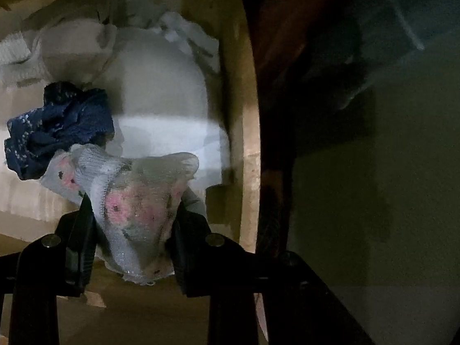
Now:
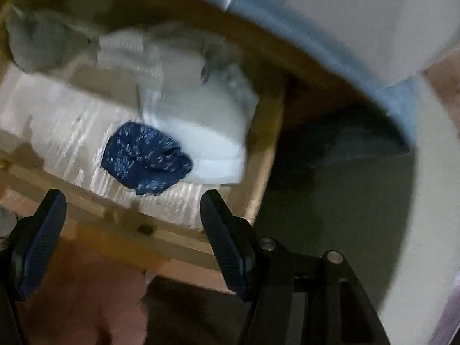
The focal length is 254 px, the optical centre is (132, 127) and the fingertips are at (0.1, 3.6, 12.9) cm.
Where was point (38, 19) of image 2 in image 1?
out of view
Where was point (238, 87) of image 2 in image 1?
[183, 36]
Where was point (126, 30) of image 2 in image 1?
[5, 40]
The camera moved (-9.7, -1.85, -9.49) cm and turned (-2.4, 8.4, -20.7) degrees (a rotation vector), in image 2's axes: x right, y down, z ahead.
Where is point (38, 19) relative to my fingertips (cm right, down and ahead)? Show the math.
Match in image 1: out of view, so can't triangulate
Depth ≈ 28.4 cm
Right of the camera ≈ -11.9 cm
Down from the camera ≈ -13.7 cm
Offset = (right, down, depth) - fingertips = (-11.9, -13.7, 28.4) - (0.1, 3.6, 12.9) = (-12.0, -17.3, 15.5) cm
Would the fingertips close on that exact spot? no
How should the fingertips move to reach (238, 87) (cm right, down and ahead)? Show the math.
Match in image 1: (183, 36)
Lens distortion: too large to triangulate
Depth ≈ 29.8 cm
Right of the camera ≈ 13.4 cm
Down from the camera ≈ -5.1 cm
Offset = (right, down, depth) - fingertips = (13.4, -5.1, 29.8) - (0.1, 3.6, 12.9) = (13.3, -8.7, 16.9) cm
Would the fingertips close on that exact spot? no
